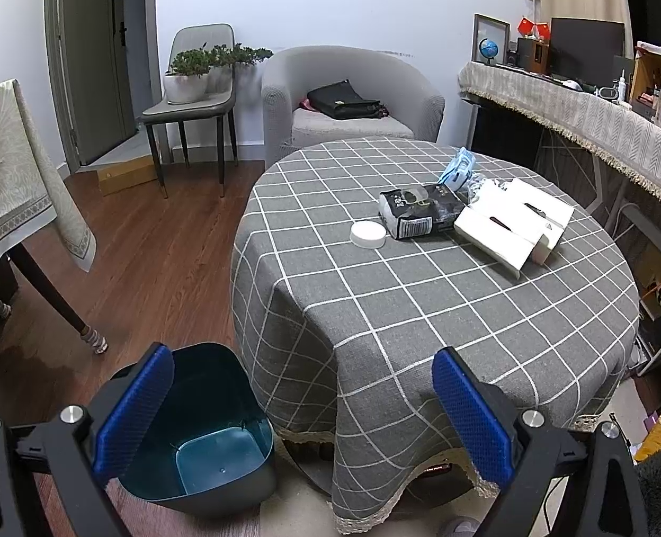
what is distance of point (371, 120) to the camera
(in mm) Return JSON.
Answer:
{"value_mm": 1253}
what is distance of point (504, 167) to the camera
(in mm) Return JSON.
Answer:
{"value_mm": 484}
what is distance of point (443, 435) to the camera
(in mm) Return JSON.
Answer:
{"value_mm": 197}
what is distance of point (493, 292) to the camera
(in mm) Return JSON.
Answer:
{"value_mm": 240}
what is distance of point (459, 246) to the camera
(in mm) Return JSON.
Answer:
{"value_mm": 288}
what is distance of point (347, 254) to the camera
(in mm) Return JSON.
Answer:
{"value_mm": 266}
